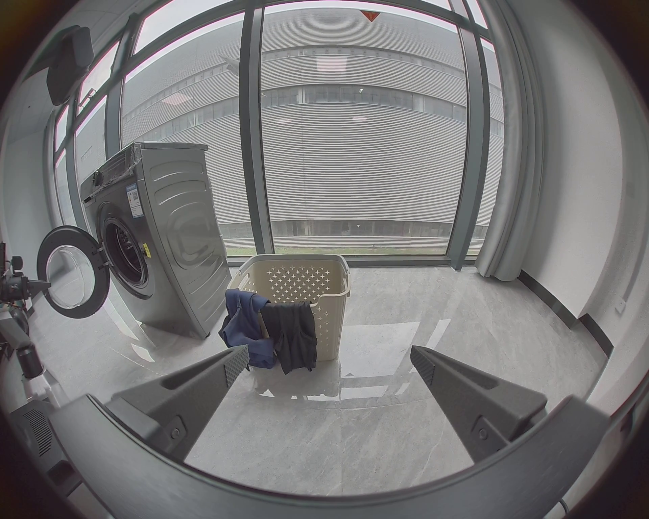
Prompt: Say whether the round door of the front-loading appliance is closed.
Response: No, it's open.

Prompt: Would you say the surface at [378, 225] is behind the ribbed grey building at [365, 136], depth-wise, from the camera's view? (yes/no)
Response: Yes.

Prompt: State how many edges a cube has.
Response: 12 edges

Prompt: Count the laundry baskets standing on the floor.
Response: One basket

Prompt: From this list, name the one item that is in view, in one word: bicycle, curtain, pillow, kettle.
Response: Curtain

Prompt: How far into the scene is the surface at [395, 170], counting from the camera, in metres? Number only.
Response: 1.050

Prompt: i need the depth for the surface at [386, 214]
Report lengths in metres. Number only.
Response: 1.208

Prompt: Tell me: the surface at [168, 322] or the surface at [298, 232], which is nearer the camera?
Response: surface at [168, 322]

